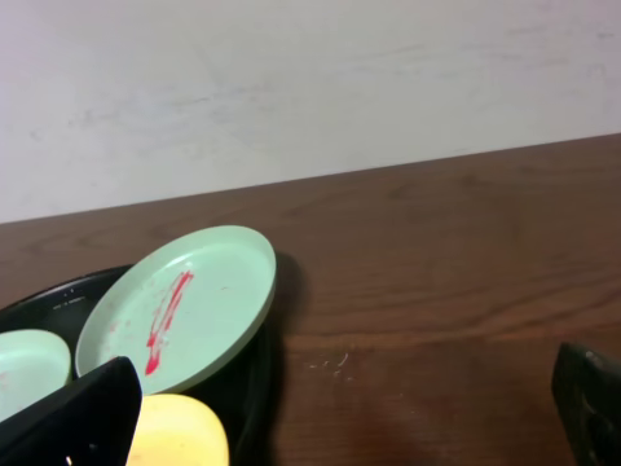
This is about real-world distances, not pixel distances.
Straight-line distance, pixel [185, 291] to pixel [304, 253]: 5.1 in.
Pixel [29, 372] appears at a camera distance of 14.9 in.
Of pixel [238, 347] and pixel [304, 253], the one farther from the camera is pixel [304, 253].
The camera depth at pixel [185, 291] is 15.9 in.
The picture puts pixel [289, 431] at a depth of 11.0 in.
